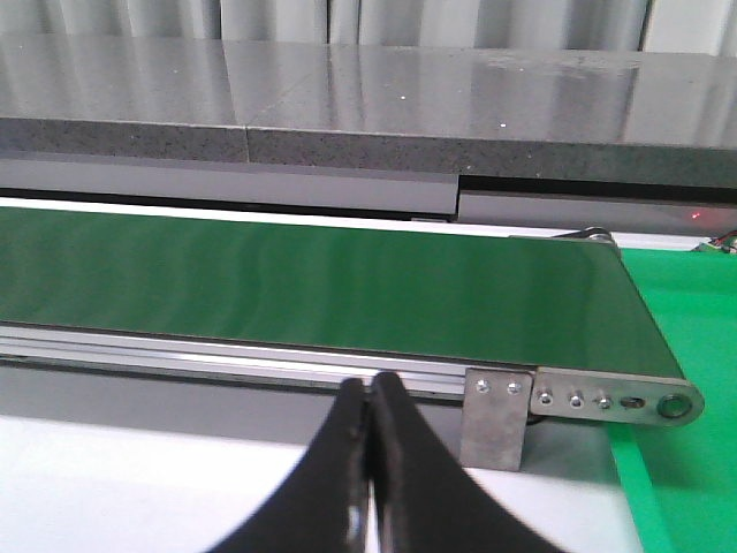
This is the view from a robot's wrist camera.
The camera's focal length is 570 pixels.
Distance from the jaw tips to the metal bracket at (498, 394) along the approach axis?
159 mm

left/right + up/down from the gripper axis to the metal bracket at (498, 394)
Right: 66 mm; down: 99 mm

